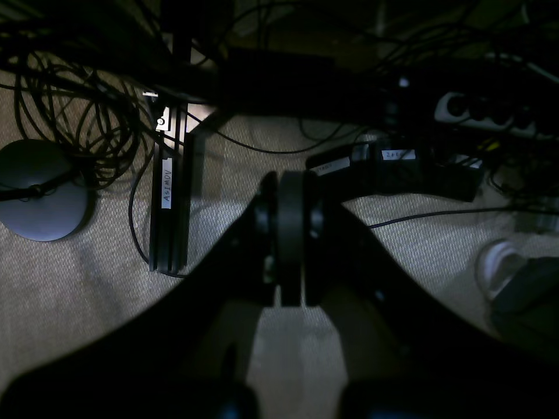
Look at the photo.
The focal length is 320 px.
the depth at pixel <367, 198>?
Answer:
692 millimeters.
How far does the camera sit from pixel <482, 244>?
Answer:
679 millimeters.
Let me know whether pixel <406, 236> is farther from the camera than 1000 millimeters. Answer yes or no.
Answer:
No.
